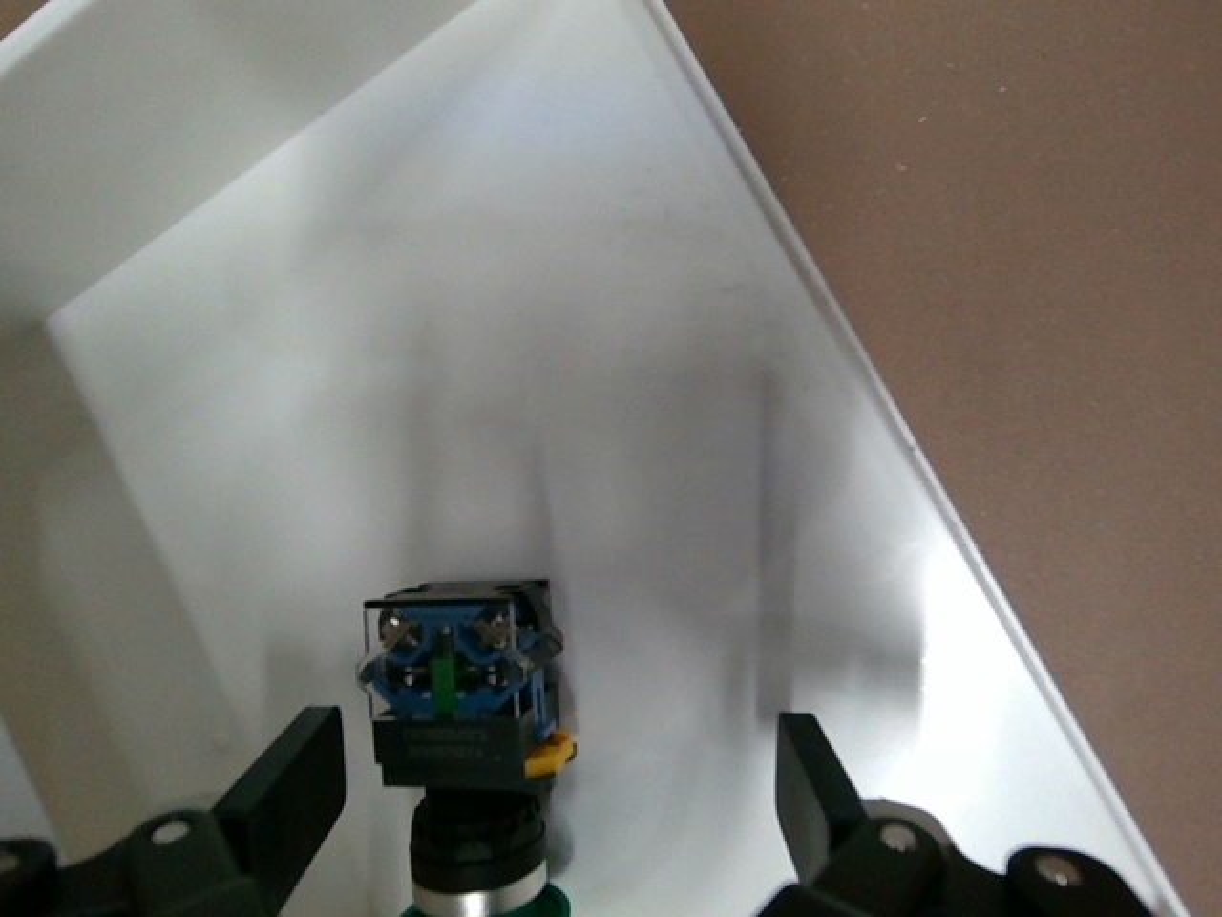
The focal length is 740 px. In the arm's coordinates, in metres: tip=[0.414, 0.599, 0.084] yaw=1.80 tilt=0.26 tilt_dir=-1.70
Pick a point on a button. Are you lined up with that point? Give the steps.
Button: pixel (459, 736)
Going straight down, the gripper lands at: (567, 730)
Gap right in the image ~ -0.016 m
Gap up in the image ~ 0.005 m
Image right, in the arm's axes = (cos(yaw), sin(yaw)) = (cos(1.80), sin(1.80)) = (-0.227, 0.974)
Image up, in the arm's axes = (-sin(yaw), cos(yaw)) = (-0.974, -0.227)
Move = gap right * image right + gap up * image up = -0.016 * (-0.227, 0.974) + 0.005 * (-0.974, -0.227) = (-0.001, -0.017) m
Target = tip + move = (0.414, 0.599) + (-0.001, -0.017) = (0.413, 0.582) m
Length of the move = sqrt((-0.001)**2 + (-0.017)**2) = 0.017 m
Lined up (within 0.02 m)? 0.017 < 0.02, so yes
